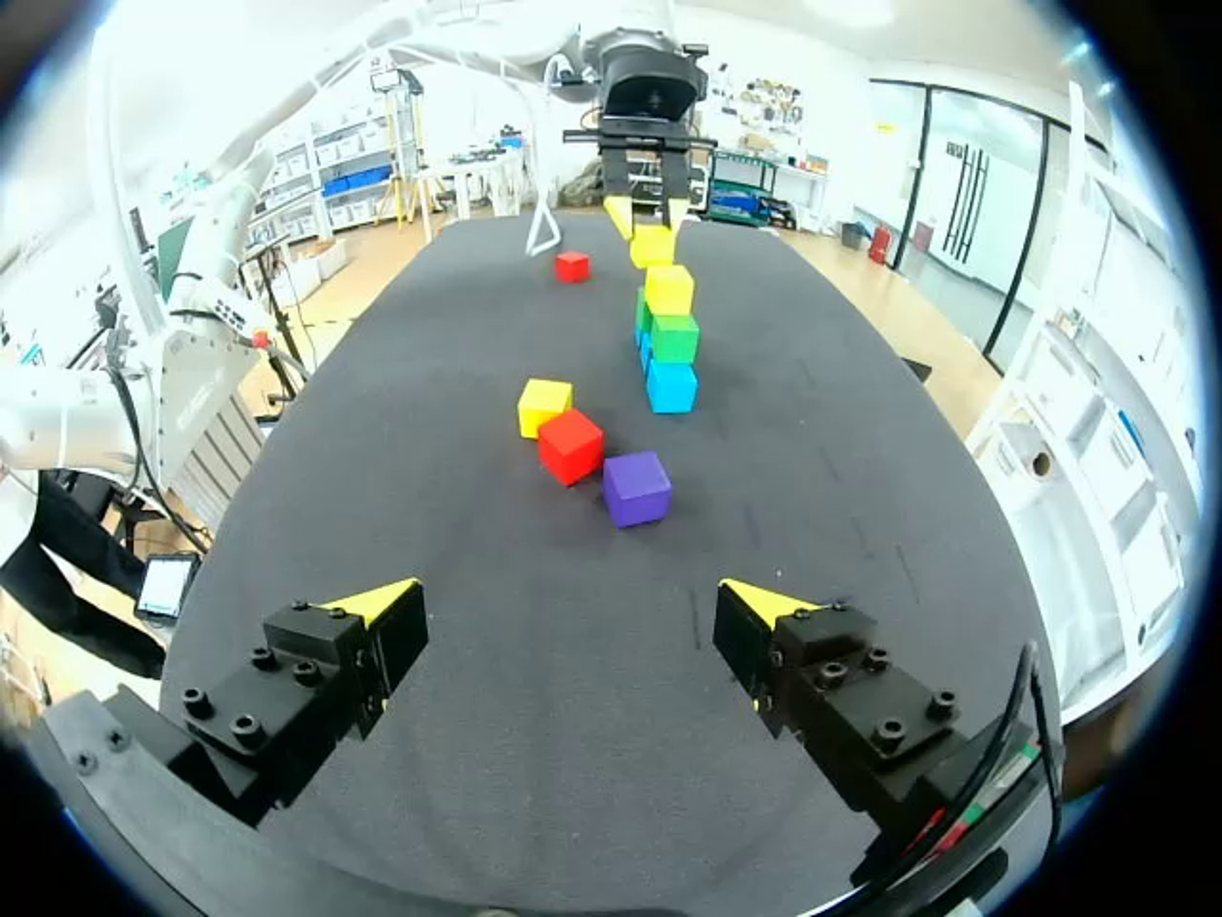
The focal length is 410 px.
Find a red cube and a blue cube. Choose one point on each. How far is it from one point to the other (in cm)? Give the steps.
Red cube: pixel (569, 440), depth ≈ 23.9 cm
Blue cube: pixel (673, 383), depth ≈ 28.6 cm
Gap across the image ≈ 8.4 cm
Depth gap = 28.6 − 23.9 = 4.7 cm
Distance = √(gap across the image² + depth gap²) = √(8.4² + 4.7²) = 9.6 cm
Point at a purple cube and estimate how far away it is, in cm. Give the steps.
Position in the image: (634, 478)
Edge pixels: (630, 456), (643, 521)
Size in pixels = √((643 − 630)² + (521 − 456)²) = 66 px
Actual size ≈ 3.8 cm
Distance = focal length × actual size ÷ size in pixels = 410 × 3.8 ÷ 66 = 23.6 cm
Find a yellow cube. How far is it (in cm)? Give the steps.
Position in the image: (545, 400)
Edge pixels: (518, 408), (566, 408)
Size in pixels = 566 − 518 = 48 px
Actual size ≈ 3.2 cm
Distance = focal length × actual size ÷ size in pixels = 410 × 3.2 ÷ 48 = 27.3 cm
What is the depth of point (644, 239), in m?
0.301
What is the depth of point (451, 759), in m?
0.137
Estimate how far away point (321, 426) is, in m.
0.290
